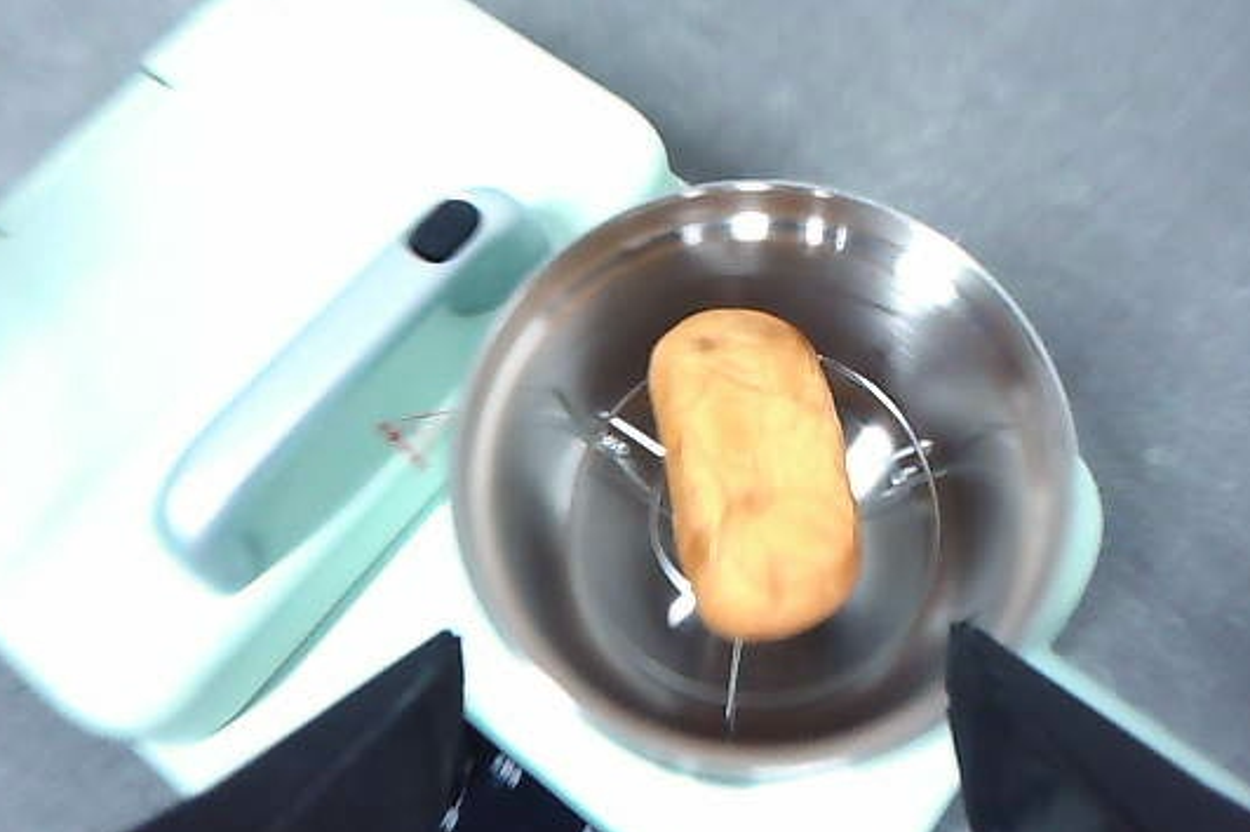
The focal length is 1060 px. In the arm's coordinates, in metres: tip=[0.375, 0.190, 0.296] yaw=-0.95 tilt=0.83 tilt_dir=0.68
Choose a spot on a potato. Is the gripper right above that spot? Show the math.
Potato: pixel (743, 410)
Where the gripper would land: (735, 788)
Error right in the image ~ 0.003 m
Error up in the image ~ 0.090 m
Image right, in the arm's axes = (cos(yaw), sin(yaw)) = (cos(-0.95), sin(-0.95)) = (0.582, -0.813)
Image up, in the arm's axes = (-sin(yaw), cos(yaw)) = (0.813, 0.582)
Move = error right * image right + error up * image up = 0.003 * (0.582, -0.813) + 0.090 * (0.813, 0.582) = (0.075, 0.050) m
Target = tip + move = (0.375, 0.190) + (0.075, 0.050) = (0.450, 0.240) m
Distance to move = sqrt(0.075**2 + 0.050**2) = 0.090 m
Lined up (within 0.02 m)? 0.090 >= 0.02, so no
